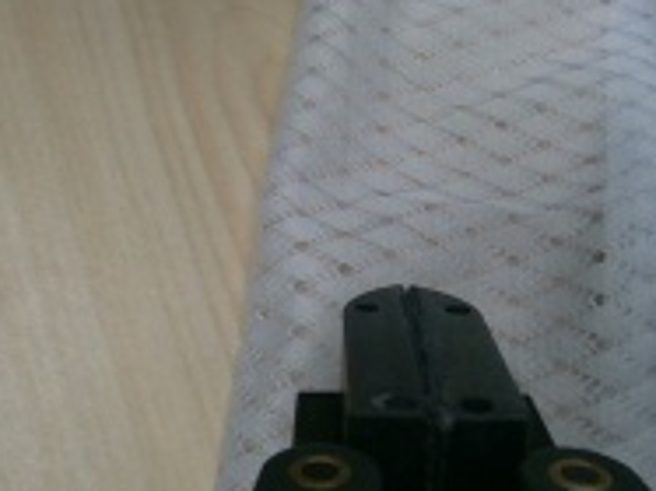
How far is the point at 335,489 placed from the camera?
64 mm

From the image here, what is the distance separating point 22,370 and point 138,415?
0.065 feet

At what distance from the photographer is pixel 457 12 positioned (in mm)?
140

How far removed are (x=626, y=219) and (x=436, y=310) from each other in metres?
0.048

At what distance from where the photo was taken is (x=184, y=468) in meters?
0.109

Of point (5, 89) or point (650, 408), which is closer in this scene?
point (650, 408)

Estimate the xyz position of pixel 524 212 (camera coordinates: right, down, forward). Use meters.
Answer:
(0.032, -0.005, 0.124)

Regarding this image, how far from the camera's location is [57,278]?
0.398 feet

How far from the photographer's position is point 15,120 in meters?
0.133

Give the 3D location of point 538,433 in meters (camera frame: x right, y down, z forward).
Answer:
(0.022, 0.020, 0.079)

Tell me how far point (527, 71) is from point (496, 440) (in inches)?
3.24

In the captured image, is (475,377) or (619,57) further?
(619,57)

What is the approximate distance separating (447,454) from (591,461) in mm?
13

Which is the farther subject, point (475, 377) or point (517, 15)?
point (517, 15)

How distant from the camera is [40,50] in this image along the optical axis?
0.139 metres

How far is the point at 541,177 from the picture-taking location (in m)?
0.127

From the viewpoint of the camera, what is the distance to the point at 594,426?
0.361 ft

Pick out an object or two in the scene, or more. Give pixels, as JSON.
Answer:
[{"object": "mesh bag", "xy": [499, 135]}]
